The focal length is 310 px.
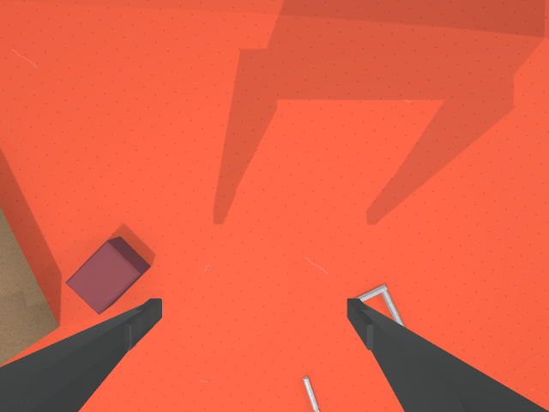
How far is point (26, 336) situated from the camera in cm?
21.1

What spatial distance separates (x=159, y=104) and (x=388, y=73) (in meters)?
0.168

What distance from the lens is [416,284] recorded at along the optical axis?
0.777ft

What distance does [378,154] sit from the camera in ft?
0.755

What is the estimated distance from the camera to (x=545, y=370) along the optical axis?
24.1 centimetres

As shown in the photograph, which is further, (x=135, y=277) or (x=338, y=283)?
(x=338, y=283)

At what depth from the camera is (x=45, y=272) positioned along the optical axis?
0.780ft

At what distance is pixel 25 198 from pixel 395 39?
29.7 cm

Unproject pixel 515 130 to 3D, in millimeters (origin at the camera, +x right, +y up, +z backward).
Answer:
(177, 56, -228)

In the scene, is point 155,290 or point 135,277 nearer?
point 135,277

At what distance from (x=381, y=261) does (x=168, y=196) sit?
16.7 cm

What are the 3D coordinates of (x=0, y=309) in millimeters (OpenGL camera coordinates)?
(-177, -67, -202)

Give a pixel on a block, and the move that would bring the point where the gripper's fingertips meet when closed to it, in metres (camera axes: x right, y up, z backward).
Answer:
[108,274], offset (-0.104, 0.005, -0.056)

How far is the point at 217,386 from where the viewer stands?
0.243 meters

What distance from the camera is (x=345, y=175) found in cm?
23.1

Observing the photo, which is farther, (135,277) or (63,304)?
(63,304)

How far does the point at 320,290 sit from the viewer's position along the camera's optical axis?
0.779 feet

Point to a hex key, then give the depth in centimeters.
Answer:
(387,299), 23.3 centimeters

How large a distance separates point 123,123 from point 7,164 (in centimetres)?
9.3
